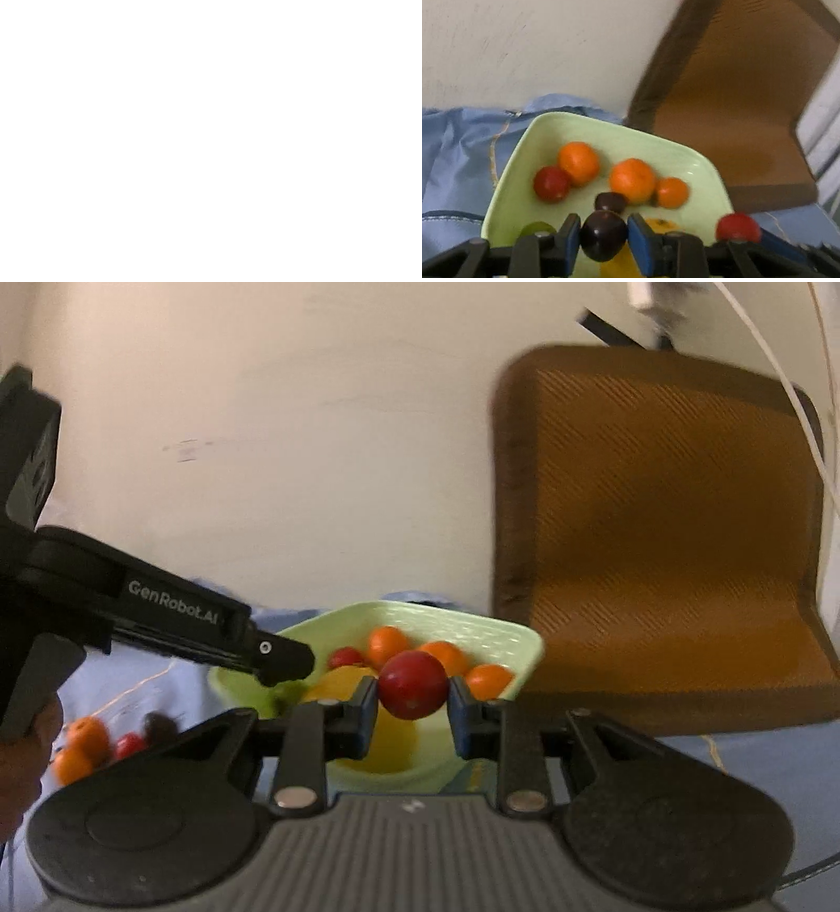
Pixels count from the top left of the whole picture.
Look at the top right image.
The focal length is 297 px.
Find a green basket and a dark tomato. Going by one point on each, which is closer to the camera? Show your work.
Green basket: pixel (506, 193), depth ≈ 17.9 cm
Dark tomato: pixel (603, 236), depth ≈ 14.3 cm
Comparison: 14.3 < 17.9
Closer to the camera: dark tomato
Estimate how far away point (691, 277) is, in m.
0.07
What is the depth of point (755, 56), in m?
0.32
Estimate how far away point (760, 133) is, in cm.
42.6
